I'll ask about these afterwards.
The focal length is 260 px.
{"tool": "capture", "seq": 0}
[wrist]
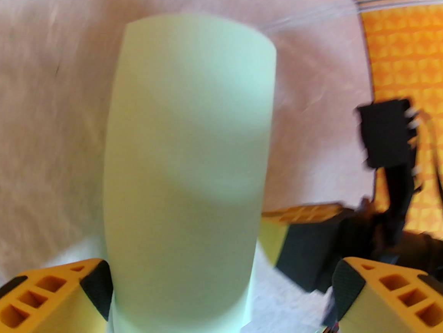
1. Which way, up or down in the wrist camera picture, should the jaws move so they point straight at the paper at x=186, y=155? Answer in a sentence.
The answer is up.
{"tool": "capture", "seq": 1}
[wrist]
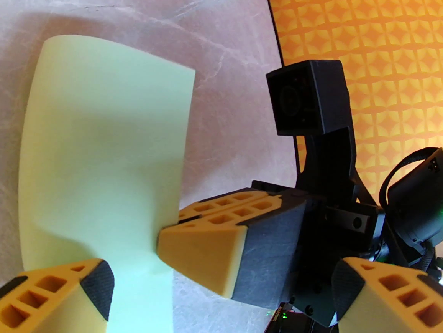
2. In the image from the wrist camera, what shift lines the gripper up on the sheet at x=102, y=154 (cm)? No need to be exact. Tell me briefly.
4 cm left and 3 cm up, roughly.
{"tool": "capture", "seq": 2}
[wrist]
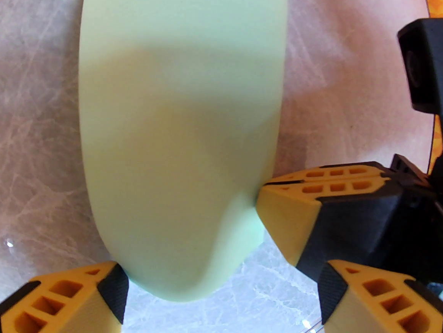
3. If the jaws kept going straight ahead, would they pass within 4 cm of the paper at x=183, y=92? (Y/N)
N
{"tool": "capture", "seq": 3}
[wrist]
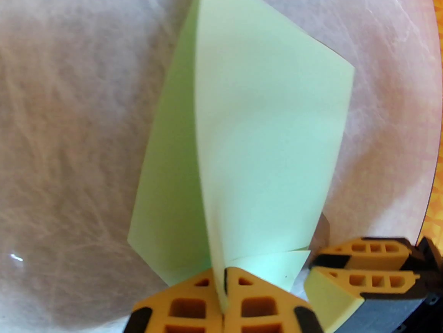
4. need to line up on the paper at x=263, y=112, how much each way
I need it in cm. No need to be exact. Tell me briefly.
2 cm right and 5 cm up.
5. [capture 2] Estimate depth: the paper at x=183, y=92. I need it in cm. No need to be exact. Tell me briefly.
Depth: 10 cm.
